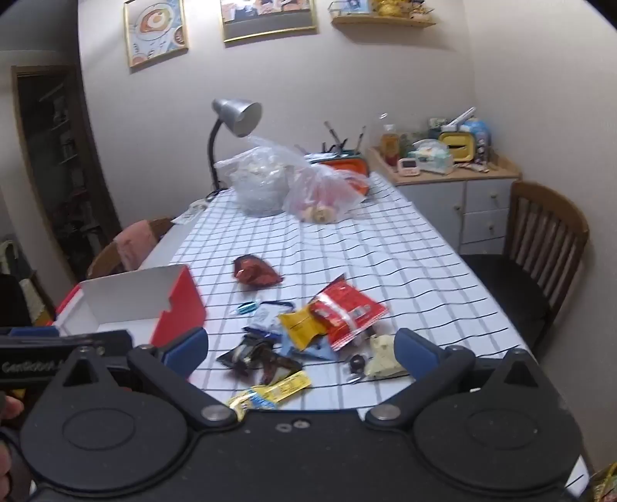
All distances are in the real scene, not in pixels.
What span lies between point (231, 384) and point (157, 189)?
114.8 centimetres

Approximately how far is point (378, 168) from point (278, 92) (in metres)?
0.518

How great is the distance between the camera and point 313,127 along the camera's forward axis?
1.114 meters

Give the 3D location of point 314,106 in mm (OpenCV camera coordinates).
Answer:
(47, -652, 1072)

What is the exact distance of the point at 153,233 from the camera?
3.224ft

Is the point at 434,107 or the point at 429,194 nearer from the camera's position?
the point at 429,194

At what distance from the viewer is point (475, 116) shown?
3.465 feet

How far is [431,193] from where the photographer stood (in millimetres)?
935

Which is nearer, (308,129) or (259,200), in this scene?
(259,200)

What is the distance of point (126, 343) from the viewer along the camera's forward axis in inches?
6.01

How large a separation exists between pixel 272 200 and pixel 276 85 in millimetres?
571

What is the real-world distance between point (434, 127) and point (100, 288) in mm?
1333

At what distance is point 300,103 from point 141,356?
1.205 metres

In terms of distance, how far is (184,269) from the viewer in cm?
44.1

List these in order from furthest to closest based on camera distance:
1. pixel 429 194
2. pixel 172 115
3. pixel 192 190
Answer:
pixel 192 190
pixel 172 115
pixel 429 194

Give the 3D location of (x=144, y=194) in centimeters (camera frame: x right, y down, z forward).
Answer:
(-77.1, -33.1, 120.9)

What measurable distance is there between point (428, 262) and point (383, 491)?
0.558m

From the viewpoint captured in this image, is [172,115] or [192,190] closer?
[172,115]

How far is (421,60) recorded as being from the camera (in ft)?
3.147

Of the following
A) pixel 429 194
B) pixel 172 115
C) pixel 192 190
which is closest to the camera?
pixel 429 194

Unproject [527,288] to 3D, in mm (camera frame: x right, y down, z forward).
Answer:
(836, 94, 828)

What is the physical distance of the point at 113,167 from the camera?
112.8 cm

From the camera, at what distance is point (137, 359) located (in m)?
0.075
